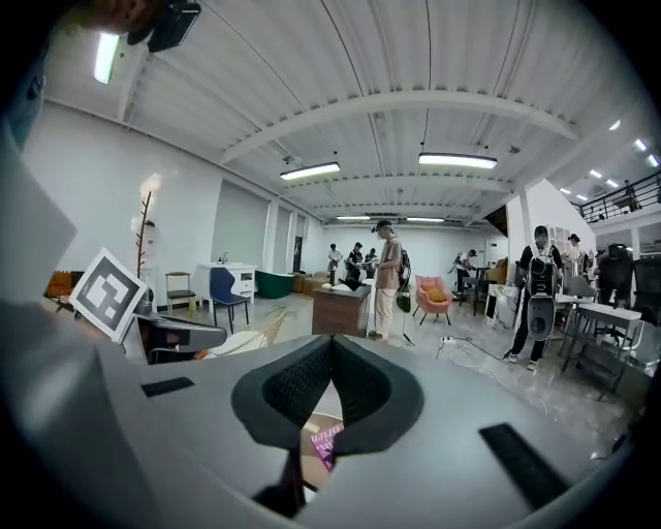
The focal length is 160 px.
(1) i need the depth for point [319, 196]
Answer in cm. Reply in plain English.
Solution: Point [319, 196] has a depth from the camera of 428 cm.
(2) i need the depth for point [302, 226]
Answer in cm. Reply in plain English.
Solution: Point [302, 226] has a depth from the camera of 503 cm.
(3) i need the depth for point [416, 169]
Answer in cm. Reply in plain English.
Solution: Point [416, 169] has a depth from the camera of 248 cm.
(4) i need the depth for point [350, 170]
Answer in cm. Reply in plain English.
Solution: Point [350, 170] has a depth from the camera of 289 cm.
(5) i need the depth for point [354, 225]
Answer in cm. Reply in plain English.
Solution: Point [354, 225] has a depth from the camera of 480 cm.
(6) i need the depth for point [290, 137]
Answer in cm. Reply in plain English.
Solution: Point [290, 137] has a depth from the camera of 201 cm.
